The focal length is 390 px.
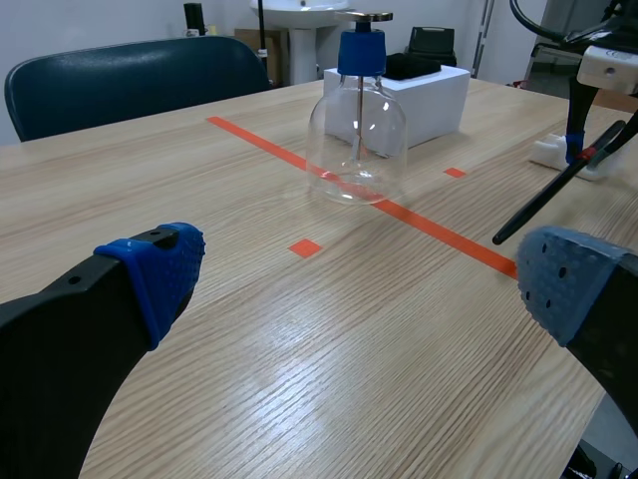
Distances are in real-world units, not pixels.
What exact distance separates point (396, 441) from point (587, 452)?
0.302 ft

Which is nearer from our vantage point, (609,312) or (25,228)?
(609,312)

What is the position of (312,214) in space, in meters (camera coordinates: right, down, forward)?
(-0.009, -0.029, 0.352)

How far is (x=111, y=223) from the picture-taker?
1.089 ft

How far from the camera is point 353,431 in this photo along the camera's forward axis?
0.19m

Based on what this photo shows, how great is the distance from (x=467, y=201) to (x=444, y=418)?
23.9 centimetres

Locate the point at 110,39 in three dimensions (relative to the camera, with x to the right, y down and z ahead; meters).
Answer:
(-0.836, -0.816, 1.527)

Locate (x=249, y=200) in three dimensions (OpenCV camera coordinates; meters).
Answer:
(-0.068, -0.044, 0.369)

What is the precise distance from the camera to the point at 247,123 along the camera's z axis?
0.54m

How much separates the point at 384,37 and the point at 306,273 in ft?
0.66

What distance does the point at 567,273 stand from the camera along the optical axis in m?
0.09

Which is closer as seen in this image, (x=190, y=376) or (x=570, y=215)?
(x=190, y=376)

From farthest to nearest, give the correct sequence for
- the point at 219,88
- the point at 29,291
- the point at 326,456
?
the point at 219,88 > the point at 29,291 > the point at 326,456

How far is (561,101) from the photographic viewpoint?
68.4cm

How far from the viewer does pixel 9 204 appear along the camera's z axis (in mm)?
353

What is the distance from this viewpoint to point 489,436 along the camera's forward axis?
0.619ft

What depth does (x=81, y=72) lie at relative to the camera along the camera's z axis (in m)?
0.55

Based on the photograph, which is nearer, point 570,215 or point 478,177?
point 570,215

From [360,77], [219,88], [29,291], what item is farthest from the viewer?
[219,88]

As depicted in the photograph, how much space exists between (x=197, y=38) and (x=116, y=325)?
0.73m

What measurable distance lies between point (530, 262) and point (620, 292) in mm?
26

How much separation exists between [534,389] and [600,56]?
9.44 inches

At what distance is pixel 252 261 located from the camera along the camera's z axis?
0.29 meters
